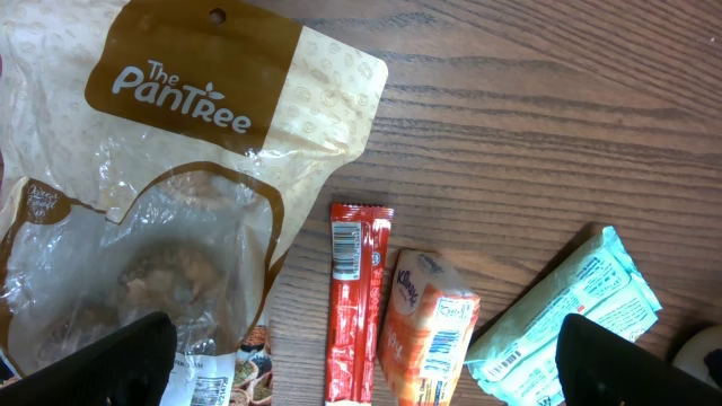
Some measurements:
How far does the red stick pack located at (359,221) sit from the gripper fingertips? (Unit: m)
0.103m

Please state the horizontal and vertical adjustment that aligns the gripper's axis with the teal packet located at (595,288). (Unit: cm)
14.5cm right and 7.3cm down

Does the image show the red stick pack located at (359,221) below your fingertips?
no

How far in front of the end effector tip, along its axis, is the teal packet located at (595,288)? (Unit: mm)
108mm

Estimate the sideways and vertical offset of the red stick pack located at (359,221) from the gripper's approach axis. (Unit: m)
0.001m left and 0.022m down

